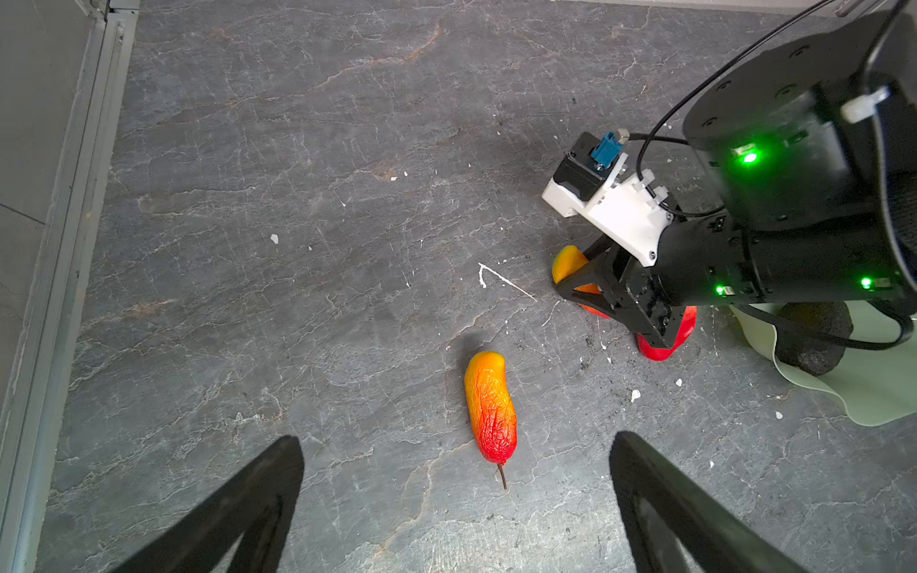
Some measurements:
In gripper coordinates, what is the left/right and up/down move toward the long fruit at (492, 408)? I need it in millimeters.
28 millimeters right, 114 millimeters down
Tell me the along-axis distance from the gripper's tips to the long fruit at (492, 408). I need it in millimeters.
122 millimeters
